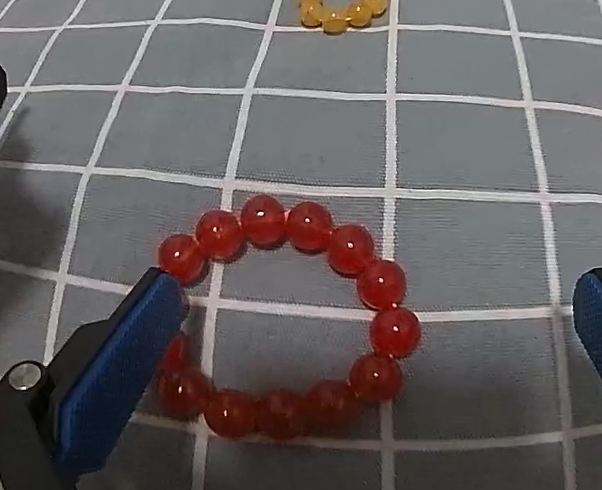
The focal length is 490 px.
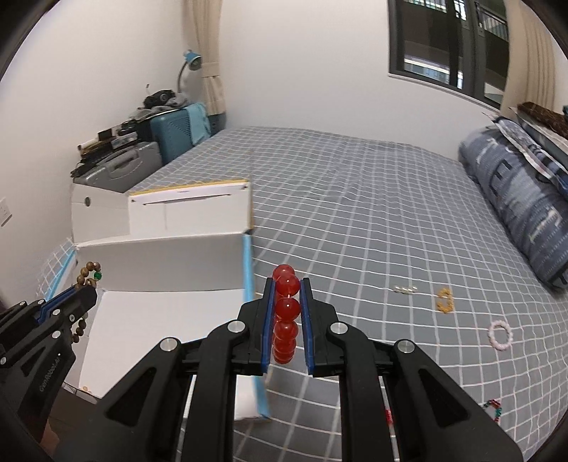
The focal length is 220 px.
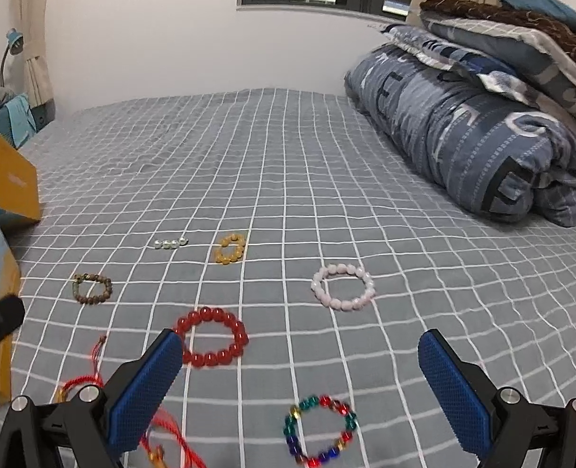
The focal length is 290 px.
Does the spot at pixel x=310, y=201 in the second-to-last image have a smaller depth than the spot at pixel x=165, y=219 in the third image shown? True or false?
False
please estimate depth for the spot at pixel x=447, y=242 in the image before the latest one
Approximately 48.0 cm
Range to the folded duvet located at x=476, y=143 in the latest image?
Approximately 42.5 cm
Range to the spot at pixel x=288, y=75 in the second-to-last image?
Approximately 98.1 cm
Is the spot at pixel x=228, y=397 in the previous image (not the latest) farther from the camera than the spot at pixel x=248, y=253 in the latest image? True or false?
False
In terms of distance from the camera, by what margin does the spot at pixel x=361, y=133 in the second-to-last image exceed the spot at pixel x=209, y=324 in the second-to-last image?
Approximately 74.4 cm
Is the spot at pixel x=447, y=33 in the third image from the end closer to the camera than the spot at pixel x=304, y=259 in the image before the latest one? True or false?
True
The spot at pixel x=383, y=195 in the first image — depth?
Approximately 14.5 cm
